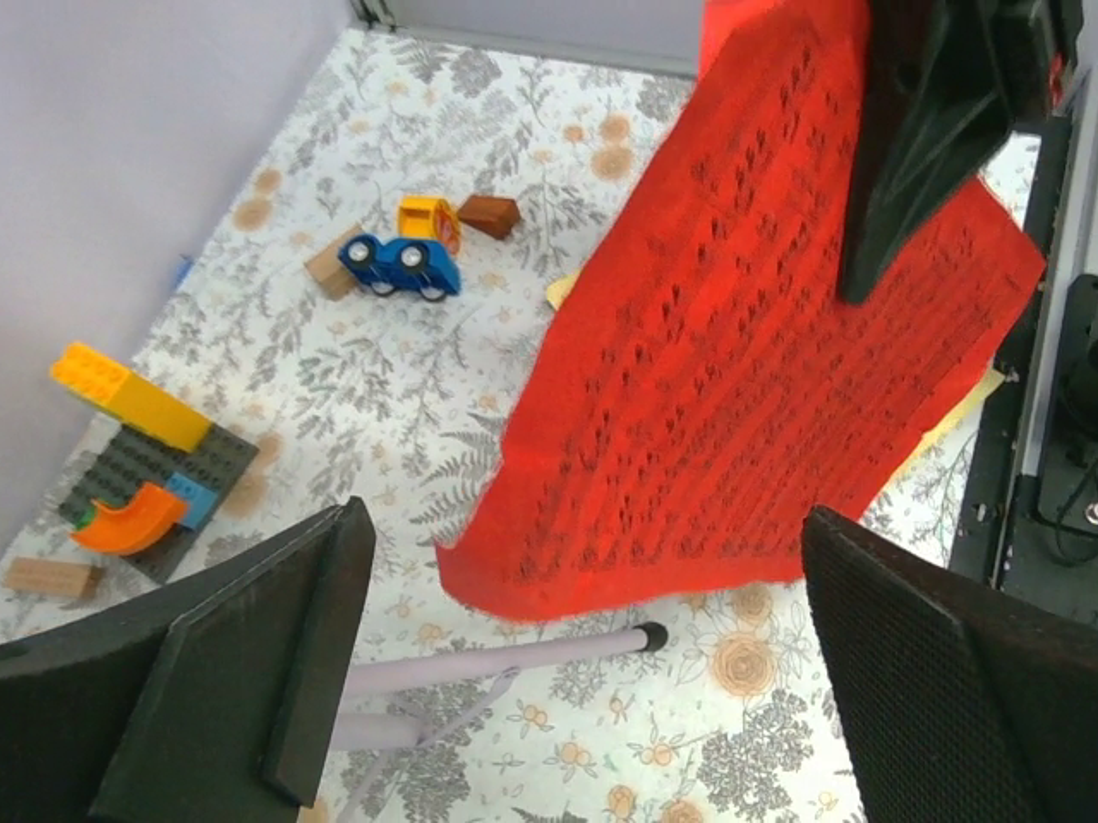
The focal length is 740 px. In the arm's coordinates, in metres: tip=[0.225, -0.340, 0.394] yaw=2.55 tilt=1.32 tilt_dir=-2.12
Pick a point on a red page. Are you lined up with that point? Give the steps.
Red page: pixel (731, 402)
Spot straight below the gripper: (676, 687)
Error right in the picture ≈ 0.037 m
Error up in the picture ≈ 0.067 m
Picture right, in the arm's axes = (cos(yaw), sin(yaw)) = (cos(2.55), sin(2.55)) = (-0.830, 0.558)
Picture up, in the arm's axes = (-sin(yaw), cos(yaw)) = (-0.558, -0.830)
Move = error right × picture right + error up × picture up = 0.037 × (-0.830, 0.558) + 0.067 × (-0.558, -0.830) = (-0.068, -0.035) m
New position = tip + move = (0.225, -0.340) + (-0.068, -0.035) = (0.157, -0.375) m
Length of the move = √((-0.068)² + (-0.035)²) = 0.076 m
Lined up (within 0.02 m)? 0.076 ≥ 0.02, so no
